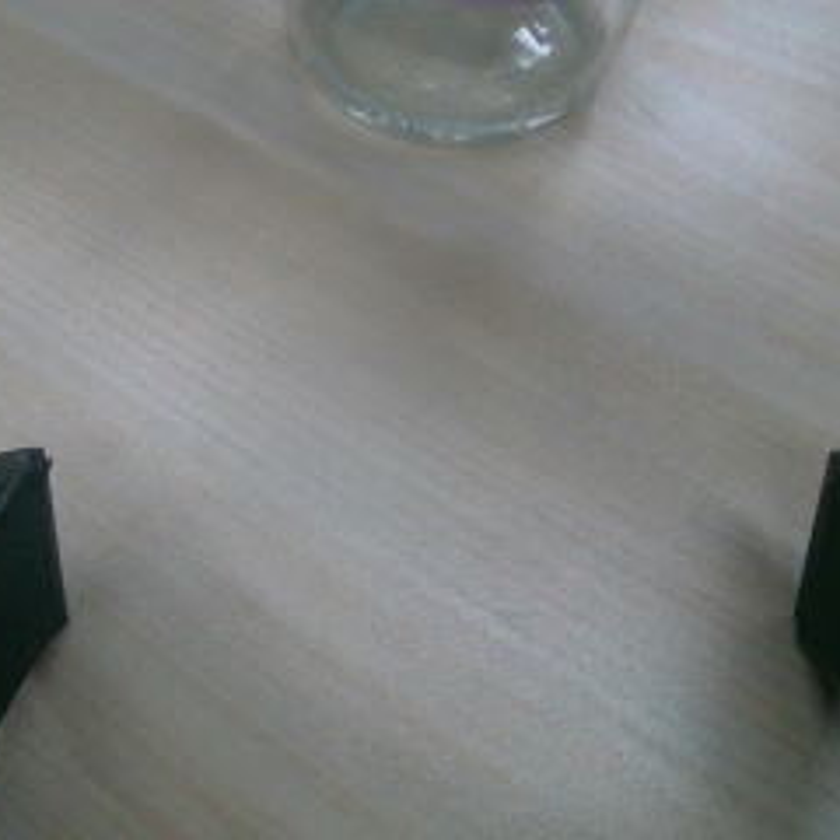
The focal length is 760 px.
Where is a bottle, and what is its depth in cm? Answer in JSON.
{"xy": [453, 71], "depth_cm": 14.2}
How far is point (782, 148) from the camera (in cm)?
13.6
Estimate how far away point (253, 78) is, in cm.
14.3
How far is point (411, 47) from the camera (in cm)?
14.5
